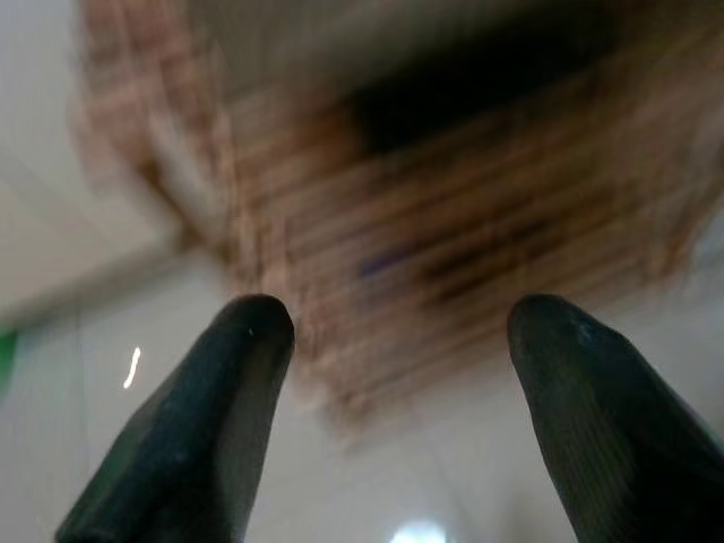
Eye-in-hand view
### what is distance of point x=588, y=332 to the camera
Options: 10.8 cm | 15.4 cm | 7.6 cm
7.6 cm

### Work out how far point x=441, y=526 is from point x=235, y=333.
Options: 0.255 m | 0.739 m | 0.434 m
0.739 m

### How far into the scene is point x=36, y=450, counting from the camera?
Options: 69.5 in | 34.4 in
34.4 in

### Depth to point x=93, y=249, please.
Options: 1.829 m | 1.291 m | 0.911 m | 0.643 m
0.911 m

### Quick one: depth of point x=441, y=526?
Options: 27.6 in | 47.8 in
27.6 in

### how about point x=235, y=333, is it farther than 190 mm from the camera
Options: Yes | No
No

